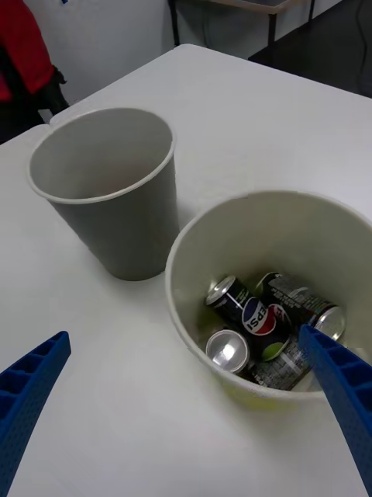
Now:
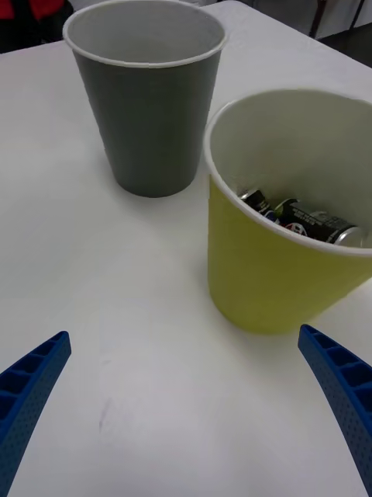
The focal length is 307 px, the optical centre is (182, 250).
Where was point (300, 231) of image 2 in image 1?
[282, 314]
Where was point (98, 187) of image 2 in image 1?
[91, 283]
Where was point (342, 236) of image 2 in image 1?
[322, 318]
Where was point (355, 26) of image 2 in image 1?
[313, 16]
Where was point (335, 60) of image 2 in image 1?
[293, 84]
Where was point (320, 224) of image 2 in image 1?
[298, 306]
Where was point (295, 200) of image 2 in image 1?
[274, 276]
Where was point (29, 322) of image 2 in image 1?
[51, 445]
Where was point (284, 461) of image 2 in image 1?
out of view
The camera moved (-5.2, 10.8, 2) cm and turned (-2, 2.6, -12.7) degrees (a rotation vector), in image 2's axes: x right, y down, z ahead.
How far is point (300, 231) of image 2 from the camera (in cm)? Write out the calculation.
Same point in image 1: (282, 314)
Lens distortion: small
Corrected for the turn = (282, 314) rotated by (2, -2.6, 12.7) degrees = (251, 321)
Shift in y = 321 − 231 = 90 px
Pixels from centre = 321 − 250 = 71 px
Depth = (focal length × move down − pixels from centre × move ahead) ÷ shift = (307 × 10.8 − 71 × 2) ÷ 90 = (3315.6 − 142) ÷ 90 = 3173.6 ÷ 90 = 35.3 cm
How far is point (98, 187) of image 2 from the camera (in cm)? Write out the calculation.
Same point in image 1: (91, 283)
Lens distortion: small
Corrected for the turn = (91, 283) rotated by (2, -2.6, 12.7) degrees = (72, 250)
Shift in y = 250 − 187 = 63 px
Pixels from centre = 250 − 250 = 0 px
Depth = (focal length × move down − pixels from centre × move ahead) ÷ shift = (307 × 10.8 − 0 × 2) ÷ 63 = (3315.6 − 0) ÷ 63 = 3315.6 ÷ 63 = 52.6 cm
